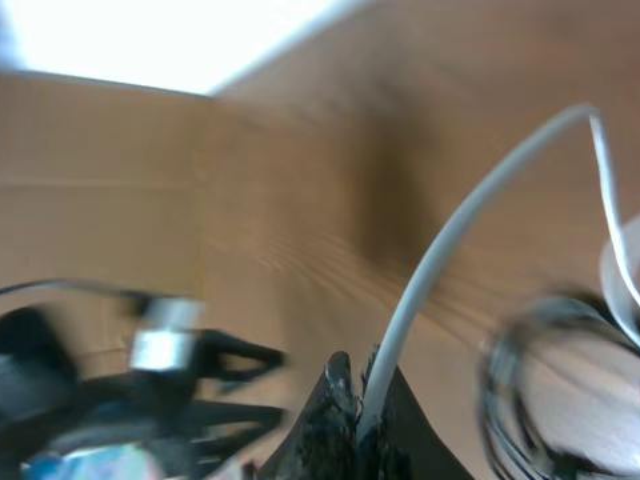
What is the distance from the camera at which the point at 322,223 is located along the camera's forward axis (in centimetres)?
51.7

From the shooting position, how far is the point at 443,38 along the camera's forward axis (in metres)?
0.324

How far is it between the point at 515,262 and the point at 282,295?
0.407m

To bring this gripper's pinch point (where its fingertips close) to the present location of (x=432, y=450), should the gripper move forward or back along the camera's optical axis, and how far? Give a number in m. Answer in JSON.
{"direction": "back", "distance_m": 0.038}

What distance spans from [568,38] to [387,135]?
0.580ft

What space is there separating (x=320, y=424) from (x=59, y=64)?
106.7 cm

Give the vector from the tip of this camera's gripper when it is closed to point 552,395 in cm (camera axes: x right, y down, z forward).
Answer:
(14.4, 6.6, 17.4)

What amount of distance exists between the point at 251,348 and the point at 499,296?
222 millimetres

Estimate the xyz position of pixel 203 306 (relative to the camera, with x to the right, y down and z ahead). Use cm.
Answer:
(-27.8, 15.9, 106.2)

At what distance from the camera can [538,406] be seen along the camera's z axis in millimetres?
279

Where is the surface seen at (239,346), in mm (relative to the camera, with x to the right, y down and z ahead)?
(-72, 96, 398)

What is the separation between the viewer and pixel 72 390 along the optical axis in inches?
13.14

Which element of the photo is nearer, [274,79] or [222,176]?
[274,79]

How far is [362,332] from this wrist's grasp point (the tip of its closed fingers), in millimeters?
373

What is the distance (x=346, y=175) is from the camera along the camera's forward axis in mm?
463

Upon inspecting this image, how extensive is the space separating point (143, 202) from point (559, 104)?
954mm

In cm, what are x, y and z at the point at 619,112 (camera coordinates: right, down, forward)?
(16.1, -6.9, 22.0)

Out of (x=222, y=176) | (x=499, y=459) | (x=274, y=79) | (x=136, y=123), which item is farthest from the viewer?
(x=136, y=123)

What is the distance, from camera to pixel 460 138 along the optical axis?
1.048 feet

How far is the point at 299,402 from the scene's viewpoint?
62.2cm

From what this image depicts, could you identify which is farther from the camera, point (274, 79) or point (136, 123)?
point (136, 123)

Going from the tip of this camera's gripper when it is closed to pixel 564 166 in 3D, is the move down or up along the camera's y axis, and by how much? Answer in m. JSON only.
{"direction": "up", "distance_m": 0.079}

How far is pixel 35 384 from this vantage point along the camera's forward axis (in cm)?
31.8

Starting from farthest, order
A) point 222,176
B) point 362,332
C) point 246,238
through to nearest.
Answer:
point 222,176 → point 246,238 → point 362,332

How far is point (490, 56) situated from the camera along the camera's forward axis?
0.289m

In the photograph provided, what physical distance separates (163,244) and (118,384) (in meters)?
0.758

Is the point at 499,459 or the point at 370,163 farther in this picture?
the point at 370,163
